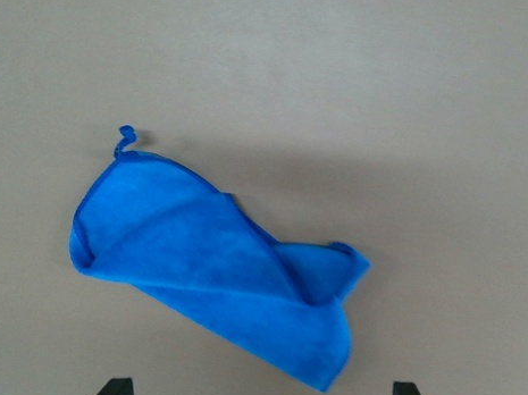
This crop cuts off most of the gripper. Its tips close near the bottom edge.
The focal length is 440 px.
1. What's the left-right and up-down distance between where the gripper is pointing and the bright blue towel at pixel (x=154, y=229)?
11.4 cm left / 3.3 cm up
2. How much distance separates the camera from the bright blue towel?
39.7 cm
